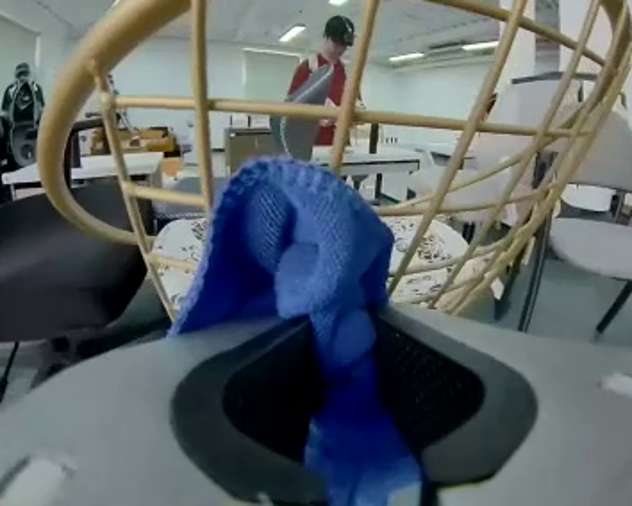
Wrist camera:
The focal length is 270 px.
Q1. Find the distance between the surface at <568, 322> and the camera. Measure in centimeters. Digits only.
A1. 85.5

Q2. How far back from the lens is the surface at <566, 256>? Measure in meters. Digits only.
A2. 0.437

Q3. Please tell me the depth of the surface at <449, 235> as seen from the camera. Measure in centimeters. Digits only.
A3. 40.4

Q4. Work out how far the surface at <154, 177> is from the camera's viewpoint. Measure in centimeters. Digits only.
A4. 97.9

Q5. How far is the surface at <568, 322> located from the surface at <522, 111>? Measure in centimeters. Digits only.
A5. 89.5

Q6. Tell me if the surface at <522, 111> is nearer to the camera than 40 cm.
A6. no

